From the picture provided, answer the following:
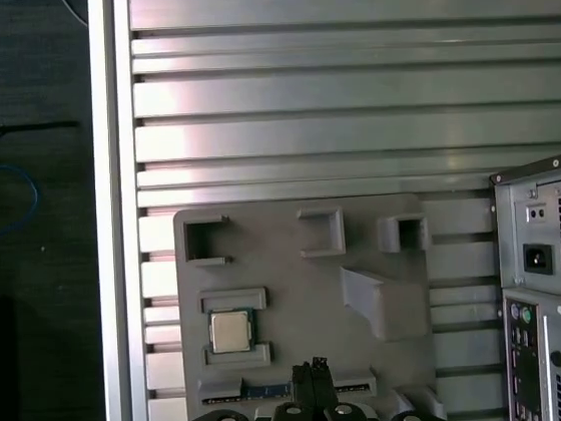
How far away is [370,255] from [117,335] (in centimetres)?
23.1

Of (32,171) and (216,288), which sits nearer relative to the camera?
(216,288)

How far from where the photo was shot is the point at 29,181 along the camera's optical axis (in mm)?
1214

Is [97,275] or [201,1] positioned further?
[97,275]

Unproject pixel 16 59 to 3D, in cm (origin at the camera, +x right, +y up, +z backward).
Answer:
(-81.2, 46.3, -124.1)

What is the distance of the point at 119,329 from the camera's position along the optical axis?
343mm

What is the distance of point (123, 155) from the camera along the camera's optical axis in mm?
354

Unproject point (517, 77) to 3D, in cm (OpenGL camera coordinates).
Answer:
(22.1, 12.4, -36.7)

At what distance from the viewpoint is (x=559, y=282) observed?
0.290 m

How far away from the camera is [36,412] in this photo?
1.151 meters

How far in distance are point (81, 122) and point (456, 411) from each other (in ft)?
4.109

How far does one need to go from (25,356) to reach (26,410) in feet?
0.522

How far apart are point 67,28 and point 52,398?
3.685 ft

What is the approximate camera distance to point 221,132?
1.171ft

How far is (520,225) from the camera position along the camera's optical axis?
0.336m

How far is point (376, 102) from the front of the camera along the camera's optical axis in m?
0.362

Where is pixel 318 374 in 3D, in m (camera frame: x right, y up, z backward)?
(0.014, -0.062, -0.148)

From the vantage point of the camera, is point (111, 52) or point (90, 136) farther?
point (90, 136)

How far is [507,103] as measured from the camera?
14.41 inches

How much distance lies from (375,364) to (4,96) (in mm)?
1376

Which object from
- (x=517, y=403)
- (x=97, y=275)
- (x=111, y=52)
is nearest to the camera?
(x=517, y=403)

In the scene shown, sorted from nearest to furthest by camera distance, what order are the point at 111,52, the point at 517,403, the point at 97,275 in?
the point at 517,403 < the point at 111,52 < the point at 97,275

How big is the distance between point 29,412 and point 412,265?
51.14 inches
